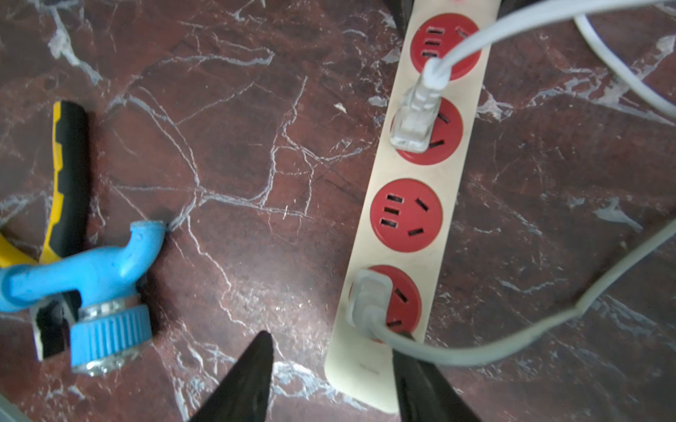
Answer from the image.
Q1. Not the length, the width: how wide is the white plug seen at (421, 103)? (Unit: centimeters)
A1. Something like 1.7 cm.

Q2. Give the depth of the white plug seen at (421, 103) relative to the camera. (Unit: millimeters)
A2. Looks like 101 mm.

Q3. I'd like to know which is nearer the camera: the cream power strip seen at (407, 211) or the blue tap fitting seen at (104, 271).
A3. Should be the cream power strip.

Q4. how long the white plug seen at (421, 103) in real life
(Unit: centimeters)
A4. It's 4.4 cm long.

